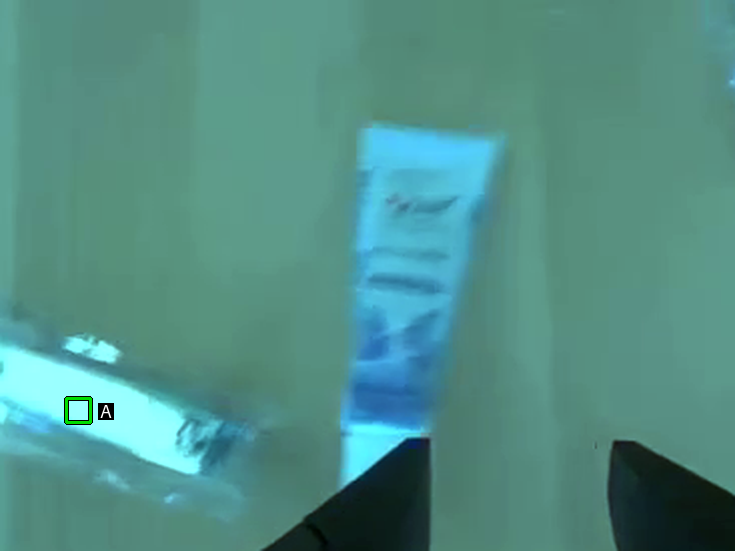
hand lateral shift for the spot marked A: Left by 10.6 cm
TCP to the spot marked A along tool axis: 4.9 cm
